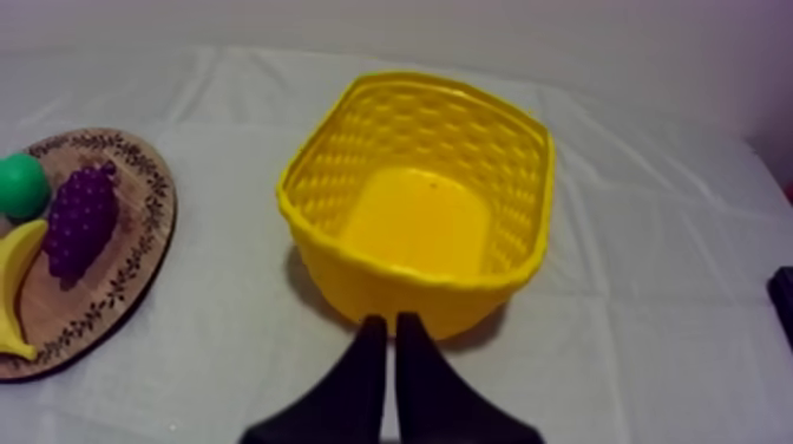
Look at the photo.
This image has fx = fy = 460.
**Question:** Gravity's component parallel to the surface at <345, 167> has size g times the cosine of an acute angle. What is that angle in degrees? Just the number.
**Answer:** 15

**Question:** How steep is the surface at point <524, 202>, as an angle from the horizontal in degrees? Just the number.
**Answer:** 74

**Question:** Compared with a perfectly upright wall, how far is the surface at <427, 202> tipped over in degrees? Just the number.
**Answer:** 90

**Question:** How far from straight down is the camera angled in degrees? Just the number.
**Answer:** 42

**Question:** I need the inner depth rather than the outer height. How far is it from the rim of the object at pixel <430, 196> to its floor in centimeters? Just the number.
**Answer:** 10.2

